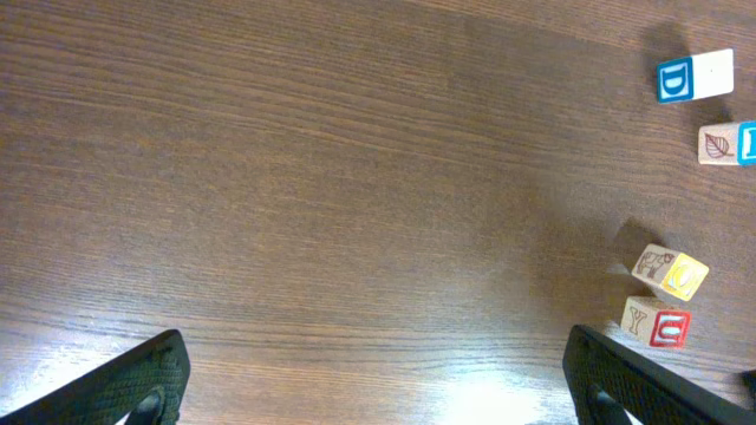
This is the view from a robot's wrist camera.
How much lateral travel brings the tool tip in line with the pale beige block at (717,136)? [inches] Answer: 10.2 in right
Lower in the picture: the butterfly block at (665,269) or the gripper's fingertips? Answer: the gripper's fingertips
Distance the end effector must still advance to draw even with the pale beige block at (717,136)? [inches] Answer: around 8.5 in
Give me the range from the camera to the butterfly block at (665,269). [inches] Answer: around 11.5 in
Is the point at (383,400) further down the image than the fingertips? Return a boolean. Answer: true
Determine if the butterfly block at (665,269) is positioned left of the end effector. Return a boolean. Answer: false
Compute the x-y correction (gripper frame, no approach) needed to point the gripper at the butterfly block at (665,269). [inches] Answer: 8.7 in right, 3.7 in down
